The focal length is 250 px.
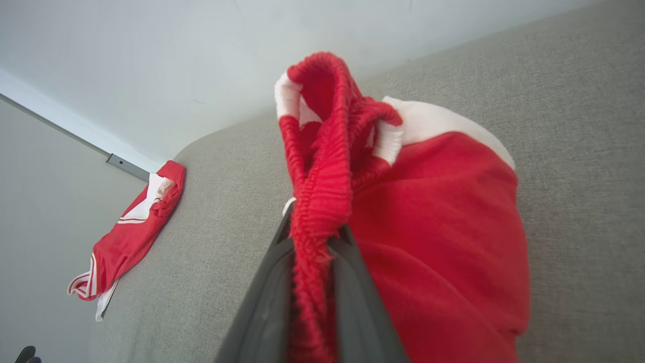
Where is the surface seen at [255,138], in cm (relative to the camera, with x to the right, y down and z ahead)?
(-10.0, -9.2, 37.2)

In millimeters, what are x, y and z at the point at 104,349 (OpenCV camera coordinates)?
(-346, 241, 370)

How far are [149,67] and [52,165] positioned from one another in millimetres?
569

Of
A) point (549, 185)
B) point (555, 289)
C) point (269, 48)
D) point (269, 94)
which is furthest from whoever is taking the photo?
point (269, 94)

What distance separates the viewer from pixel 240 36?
17.52 inches

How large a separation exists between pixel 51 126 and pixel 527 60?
4.037 ft

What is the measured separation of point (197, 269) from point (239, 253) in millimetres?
74

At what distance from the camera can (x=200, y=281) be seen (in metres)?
0.280

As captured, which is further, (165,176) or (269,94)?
(269,94)

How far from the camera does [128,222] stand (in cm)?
45.7

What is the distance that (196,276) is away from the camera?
0.288m

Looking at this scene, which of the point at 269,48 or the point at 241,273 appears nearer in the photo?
the point at 241,273

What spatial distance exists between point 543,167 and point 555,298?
78 mm

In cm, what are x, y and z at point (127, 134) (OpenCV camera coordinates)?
(-71.2, -23.5, 88.2)

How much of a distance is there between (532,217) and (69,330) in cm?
125.3

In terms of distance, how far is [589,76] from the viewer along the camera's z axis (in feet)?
0.513

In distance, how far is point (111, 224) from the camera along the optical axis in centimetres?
90.1

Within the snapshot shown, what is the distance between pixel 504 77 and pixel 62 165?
119.6 centimetres

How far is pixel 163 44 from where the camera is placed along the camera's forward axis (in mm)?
502

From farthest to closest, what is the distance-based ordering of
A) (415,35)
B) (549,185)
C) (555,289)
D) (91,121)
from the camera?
(91,121), (415,35), (549,185), (555,289)

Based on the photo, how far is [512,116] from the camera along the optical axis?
172 millimetres

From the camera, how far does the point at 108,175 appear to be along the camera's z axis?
2.963 ft

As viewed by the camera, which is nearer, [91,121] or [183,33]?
[183,33]
